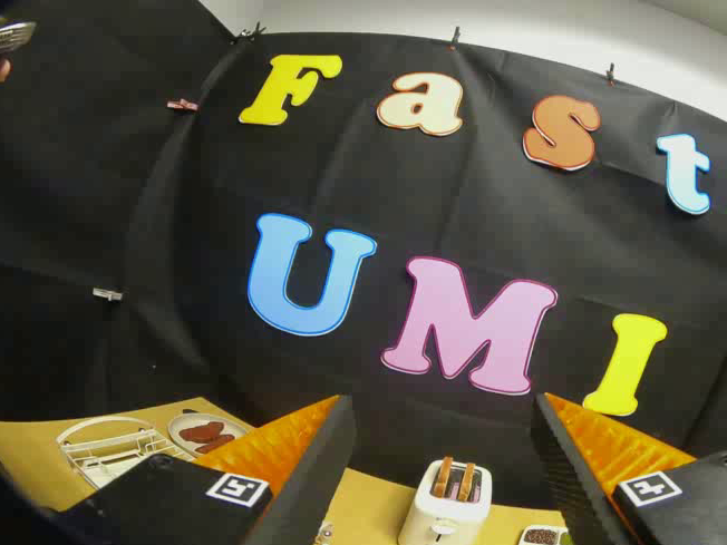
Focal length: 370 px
Which has the larger depth value, the small plate at <181, 432> or the white toaster at <444, 508>? -> The small plate
From this vantage point, how far off is the surface at <279, 291> in cm? -> 90.0 cm
Checking: how far is the surface at <408, 58> from my camera right now in cm? -> 92.5 cm
